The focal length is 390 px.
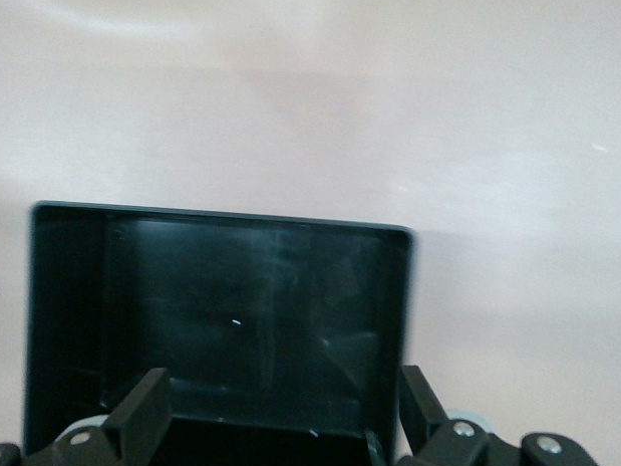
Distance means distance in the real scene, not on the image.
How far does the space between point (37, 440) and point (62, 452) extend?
13.22 inches

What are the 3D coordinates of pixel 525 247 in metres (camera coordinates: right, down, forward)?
(0.218, 0.015, 0.392)

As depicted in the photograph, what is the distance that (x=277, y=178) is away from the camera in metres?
0.406

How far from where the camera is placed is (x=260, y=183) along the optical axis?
0.407m

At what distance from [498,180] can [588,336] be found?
0.185 metres

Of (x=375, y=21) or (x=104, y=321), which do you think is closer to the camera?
(x=375, y=21)

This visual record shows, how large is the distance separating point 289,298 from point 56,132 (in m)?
0.311

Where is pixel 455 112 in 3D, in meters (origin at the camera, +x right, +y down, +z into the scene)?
(0.147, -0.121, 0.390)

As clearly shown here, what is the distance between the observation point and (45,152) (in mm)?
422

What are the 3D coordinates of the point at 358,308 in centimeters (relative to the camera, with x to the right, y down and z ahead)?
(5.0, 7.9, 40.3)

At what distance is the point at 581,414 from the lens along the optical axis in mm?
397

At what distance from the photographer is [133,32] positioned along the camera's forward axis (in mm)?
409

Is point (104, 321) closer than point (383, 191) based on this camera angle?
No

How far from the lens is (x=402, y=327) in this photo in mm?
352

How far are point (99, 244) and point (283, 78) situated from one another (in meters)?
0.262

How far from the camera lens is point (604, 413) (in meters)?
0.395

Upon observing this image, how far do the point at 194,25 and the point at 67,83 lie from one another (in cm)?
15.2

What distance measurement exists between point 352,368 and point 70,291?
0.960ft

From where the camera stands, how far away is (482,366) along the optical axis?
40.1 cm

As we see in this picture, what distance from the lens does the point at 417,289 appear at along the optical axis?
1.318 feet
